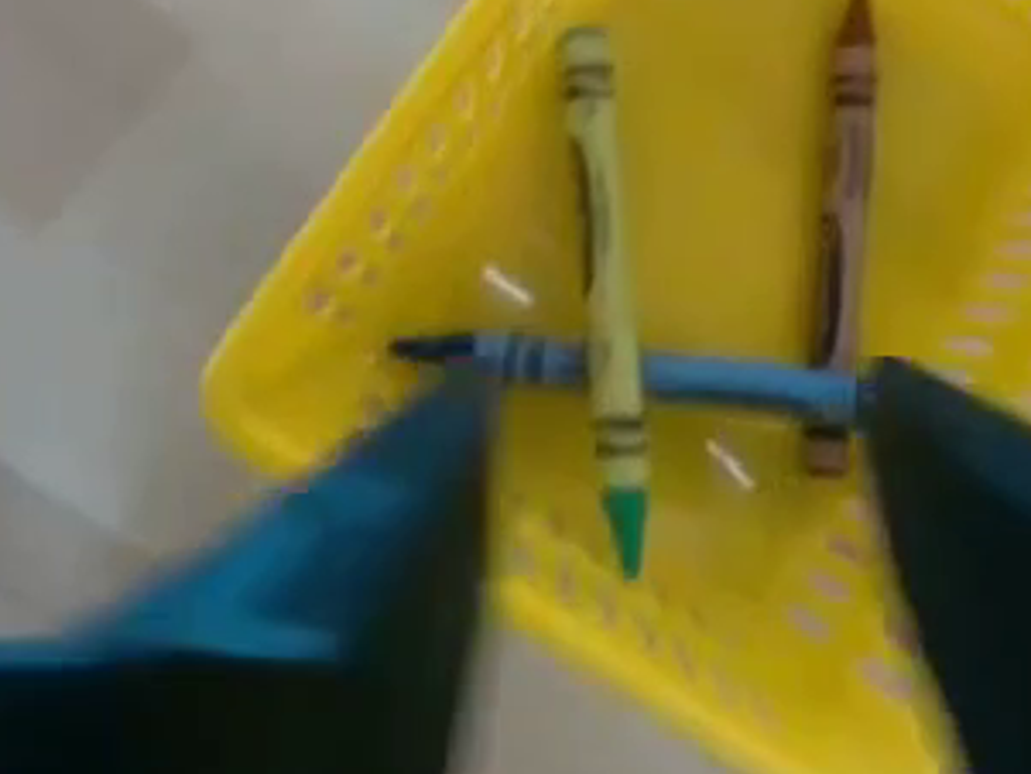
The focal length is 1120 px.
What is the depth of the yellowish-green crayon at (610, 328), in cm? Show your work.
True size ≈ 9.2 cm
Edge pixels: (585, 28), (631, 577)
Size in pixels = √((631 - 585)² + (577 - 28)²) = 551 px
Distance = focal length · true size / size in pixels = 1120 · 9.2 / 551 = 18.7 cm
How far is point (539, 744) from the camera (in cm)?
19.3
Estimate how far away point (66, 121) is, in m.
0.19
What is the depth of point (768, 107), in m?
0.21
